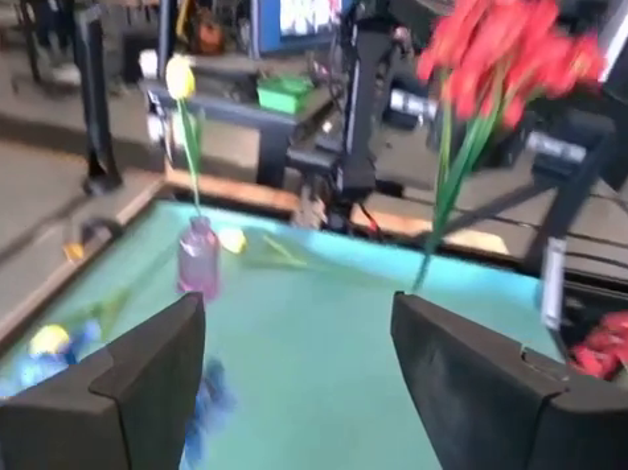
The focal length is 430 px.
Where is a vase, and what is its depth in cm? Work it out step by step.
Position in the image: (198, 251)
Endpoints: (178, 256), (218, 257)
Span in the image = √((218 - 178)² + (257 - 256)²) = 40 px
Real span ≈ 5.8 cm
Depth = focal length · real span / span in the image = 430 · 5.8 / 40 = 62.4 cm
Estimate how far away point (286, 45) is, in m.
1.082
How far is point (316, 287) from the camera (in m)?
0.705
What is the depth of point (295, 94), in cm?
102.9
